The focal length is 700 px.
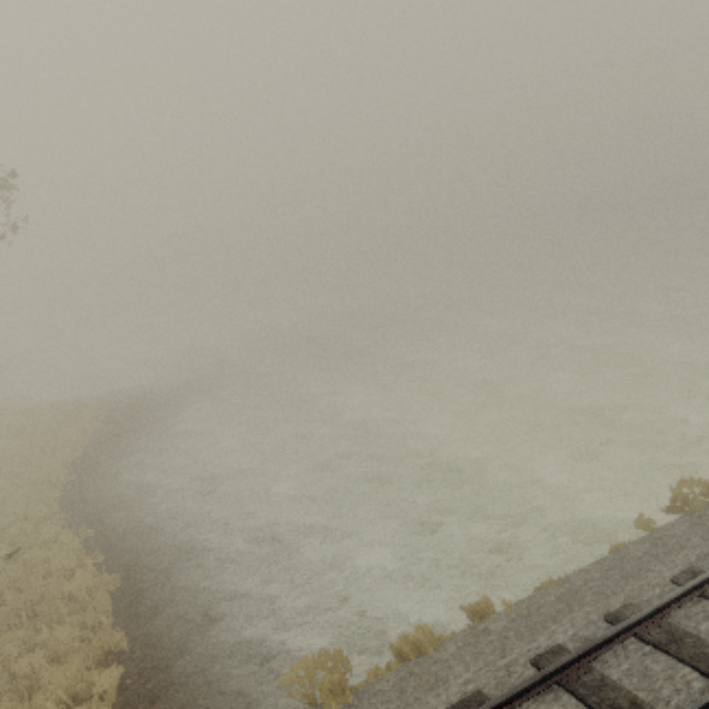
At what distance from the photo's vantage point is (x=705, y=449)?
17468 mm

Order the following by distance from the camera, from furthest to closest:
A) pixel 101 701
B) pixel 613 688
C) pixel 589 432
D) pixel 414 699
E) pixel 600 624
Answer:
pixel 589 432, pixel 101 701, pixel 600 624, pixel 414 699, pixel 613 688

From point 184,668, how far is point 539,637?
598 cm

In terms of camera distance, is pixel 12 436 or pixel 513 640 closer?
pixel 513 640

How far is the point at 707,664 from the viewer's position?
8444 millimetres

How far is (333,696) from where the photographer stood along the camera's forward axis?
30.1 ft

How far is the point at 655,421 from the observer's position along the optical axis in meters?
19.8

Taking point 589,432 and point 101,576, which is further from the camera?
point 589,432

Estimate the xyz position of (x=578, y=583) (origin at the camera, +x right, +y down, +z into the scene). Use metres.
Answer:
(3.64, 3.73, 10.97)

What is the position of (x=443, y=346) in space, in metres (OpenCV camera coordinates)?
(4.04, -0.23, 31.61)

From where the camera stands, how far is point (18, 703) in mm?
10931

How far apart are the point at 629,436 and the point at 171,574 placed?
1249 centimetres

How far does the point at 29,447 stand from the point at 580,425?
18245 mm

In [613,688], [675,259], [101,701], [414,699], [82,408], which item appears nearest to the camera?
[613,688]

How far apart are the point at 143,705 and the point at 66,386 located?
93.8 feet

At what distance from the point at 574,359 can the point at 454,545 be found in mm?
14572

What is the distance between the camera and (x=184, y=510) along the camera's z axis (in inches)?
718

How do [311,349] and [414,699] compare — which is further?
[311,349]

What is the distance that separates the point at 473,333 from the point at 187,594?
21990 millimetres

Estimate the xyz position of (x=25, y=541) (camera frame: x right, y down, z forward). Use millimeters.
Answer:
(-7799, 4500, 16585)

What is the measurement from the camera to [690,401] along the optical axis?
20892mm

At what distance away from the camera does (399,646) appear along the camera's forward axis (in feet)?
34.1
